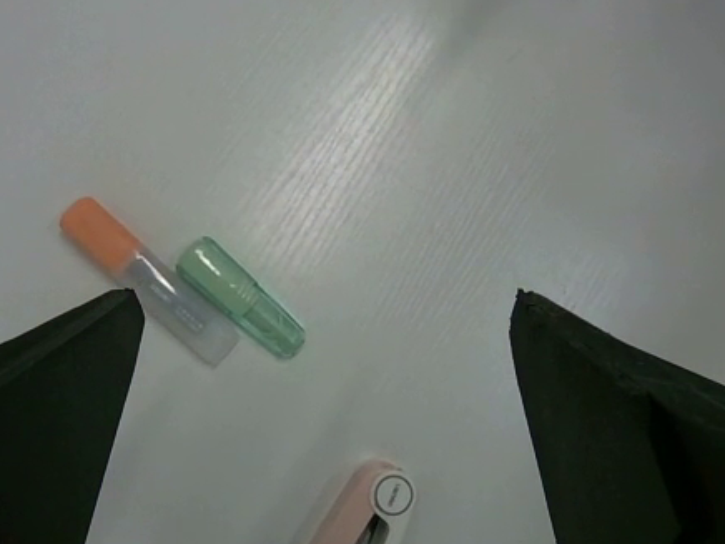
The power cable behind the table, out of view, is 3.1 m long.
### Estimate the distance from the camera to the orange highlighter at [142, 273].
Roughly 0.361 metres

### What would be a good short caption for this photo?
Small stationery items on a white table

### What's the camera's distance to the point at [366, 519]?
Roughly 0.356 metres

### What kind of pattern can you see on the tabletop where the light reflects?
It has fine, wood-grain-like streaks running across it.

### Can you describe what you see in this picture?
Between two dark gripper fingers is a pale tabletop with an orange-capped clear tube, a translucent green capsule-shaped item beside it, and a pink object with a round emblem partly in view at the bottom.

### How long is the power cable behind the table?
3.1 m

